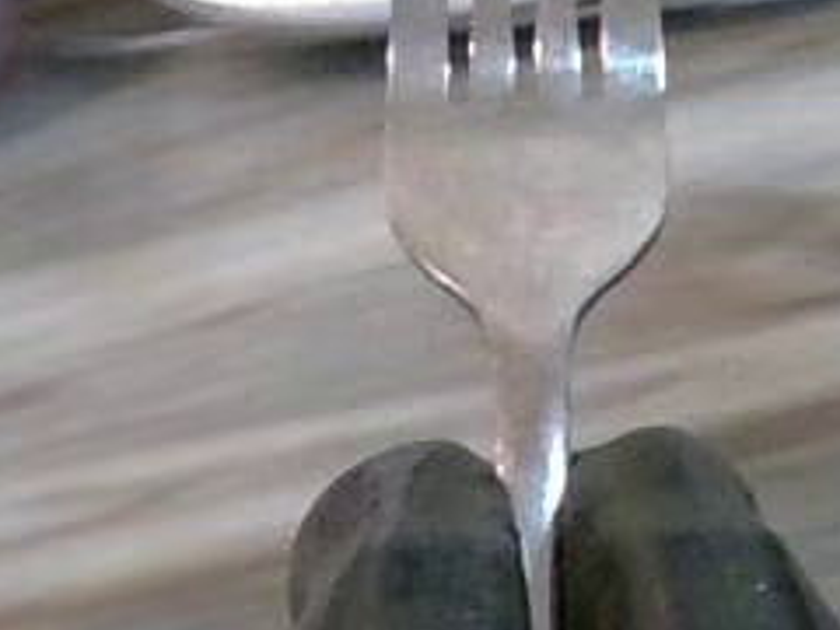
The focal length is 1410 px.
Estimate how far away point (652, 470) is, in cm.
8.6
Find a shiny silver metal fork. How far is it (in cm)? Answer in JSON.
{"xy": [526, 169], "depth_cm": 11.9}
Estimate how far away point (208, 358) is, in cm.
23.3
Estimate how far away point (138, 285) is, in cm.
26.2
